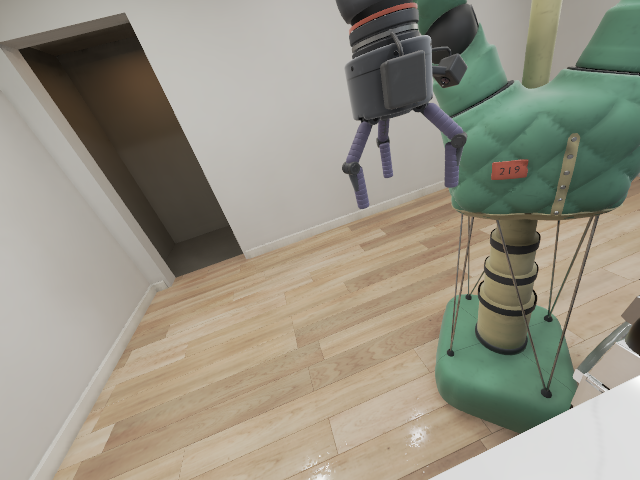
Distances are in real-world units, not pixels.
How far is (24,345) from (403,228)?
103.91 inches

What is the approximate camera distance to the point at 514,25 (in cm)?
228.9

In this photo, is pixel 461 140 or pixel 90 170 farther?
pixel 90 170

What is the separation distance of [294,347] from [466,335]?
92.3cm

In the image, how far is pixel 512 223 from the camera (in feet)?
2.371

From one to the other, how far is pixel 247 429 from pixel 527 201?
140.4cm

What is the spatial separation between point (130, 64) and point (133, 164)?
108.0 centimetres

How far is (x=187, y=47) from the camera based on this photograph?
5.860ft

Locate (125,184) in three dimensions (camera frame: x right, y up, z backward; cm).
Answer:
(-230.6, 65.8, -289.8)

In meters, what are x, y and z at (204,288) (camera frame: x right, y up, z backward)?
(-1.096, -0.460, -2.320)

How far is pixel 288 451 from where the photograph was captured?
3.385 feet

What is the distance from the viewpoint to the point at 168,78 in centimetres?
183.2

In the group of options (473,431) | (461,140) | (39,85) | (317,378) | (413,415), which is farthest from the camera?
(39,85)

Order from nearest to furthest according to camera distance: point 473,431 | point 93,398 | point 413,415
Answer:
point 473,431 → point 413,415 → point 93,398

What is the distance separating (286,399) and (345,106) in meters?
2.277

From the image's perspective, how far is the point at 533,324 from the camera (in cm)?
102.2

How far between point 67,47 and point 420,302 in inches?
156.06

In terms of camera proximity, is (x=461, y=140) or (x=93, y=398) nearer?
(x=461, y=140)

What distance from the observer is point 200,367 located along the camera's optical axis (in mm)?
1531

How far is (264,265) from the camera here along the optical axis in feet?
7.869

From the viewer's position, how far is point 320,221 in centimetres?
263.6

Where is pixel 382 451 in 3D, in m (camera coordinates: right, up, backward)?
(0.243, -0.824, -0.952)

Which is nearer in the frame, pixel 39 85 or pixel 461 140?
pixel 461 140
